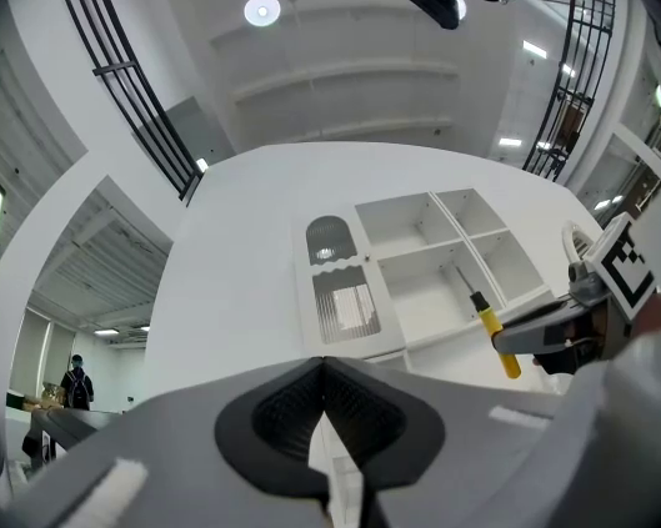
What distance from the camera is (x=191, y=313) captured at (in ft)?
3.00

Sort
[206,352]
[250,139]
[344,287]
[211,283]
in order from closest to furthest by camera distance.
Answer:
[344,287]
[206,352]
[211,283]
[250,139]

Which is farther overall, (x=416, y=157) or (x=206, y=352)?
(x=416, y=157)

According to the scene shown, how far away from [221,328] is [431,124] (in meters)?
6.16

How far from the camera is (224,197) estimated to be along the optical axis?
1.51 m

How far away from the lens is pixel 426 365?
2.210 feet

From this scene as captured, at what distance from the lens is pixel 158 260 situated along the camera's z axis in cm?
174.5

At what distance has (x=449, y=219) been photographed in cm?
75.3

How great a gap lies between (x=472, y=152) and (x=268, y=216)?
263.26 inches

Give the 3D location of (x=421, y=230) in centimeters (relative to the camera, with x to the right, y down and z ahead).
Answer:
(52.3, -19.5, 101.4)

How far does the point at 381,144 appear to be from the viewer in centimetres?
167.9

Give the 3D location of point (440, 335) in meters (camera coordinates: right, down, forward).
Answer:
(0.338, 0.218, 0.511)

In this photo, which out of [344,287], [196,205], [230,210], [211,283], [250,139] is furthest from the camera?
[250,139]

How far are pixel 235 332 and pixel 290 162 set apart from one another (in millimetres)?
1560

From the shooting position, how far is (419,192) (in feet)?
2.83

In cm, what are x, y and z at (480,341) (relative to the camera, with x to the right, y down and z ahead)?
(66.9, 34.2, 67.6)

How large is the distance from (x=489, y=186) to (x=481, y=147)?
566.3cm

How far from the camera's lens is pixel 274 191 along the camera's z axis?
1.41 meters

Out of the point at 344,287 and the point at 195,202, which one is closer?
the point at 344,287

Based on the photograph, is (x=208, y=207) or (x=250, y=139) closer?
(x=208, y=207)

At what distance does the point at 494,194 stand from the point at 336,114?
414.5cm

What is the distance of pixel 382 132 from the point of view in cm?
423.7

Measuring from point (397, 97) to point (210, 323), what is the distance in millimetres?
5554
